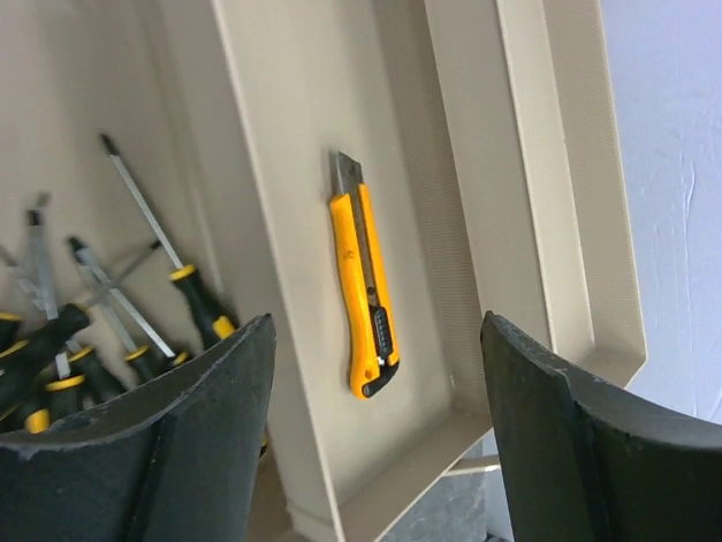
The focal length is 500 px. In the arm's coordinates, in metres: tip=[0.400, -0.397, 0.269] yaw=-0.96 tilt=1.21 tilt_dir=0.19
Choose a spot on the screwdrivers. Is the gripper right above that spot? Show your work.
Screwdrivers: at (62, 358)
Where the gripper would land: (97, 333)
Gap right in the picture ≈ -0.021 m
Gap up in the picture ≈ -0.014 m
Picture right, in the arm's axes = (cos(yaw), sin(yaw)) = (cos(-0.96), sin(-0.96)) = (0.574, -0.819)
Picture up, in the arm's axes = (-sin(yaw), cos(yaw)) = (0.819, 0.574)
Move = gap right · picture right + gap up · picture up = -0.021 · (0.574, -0.819) + (-0.014) · (0.819, 0.574) = (-0.024, 0.009) m
New position = tip + move = (0.400, -0.397) + (-0.024, 0.009) = (0.376, -0.388) m
Length of the move = √((-0.024)² + 0.009²) = 0.026 m
Lined up (within 0.02 m)? 0.026 ≥ 0.02, so no
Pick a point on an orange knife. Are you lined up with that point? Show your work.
Orange knife: at (363, 292)
Where the gripper would land: (97, 333)
Gap right in the picture ≈ 0.098 m
Gap up in the picture ≈ 0.024 m
Picture right, in the arm's axes = (cos(yaw), sin(yaw)) = (cos(-0.96), sin(-0.96)) = (0.574, -0.819)
Picture up, in the arm's axes = (-sin(yaw), cos(yaw)) = (0.819, 0.574)
Move = gap right · picture right + gap up · picture up = 0.098 · (0.574, -0.819) + 0.024 · (0.819, 0.574) = (0.076, -0.066) m
New position = tip + move = (0.400, -0.397) + (0.076, -0.066) = (0.476, -0.463) m
Length of the move = √(0.076² + (-0.066)²) = 0.101 m
Lined up (within 0.02 m)? 0.101 ≥ 0.02, so no
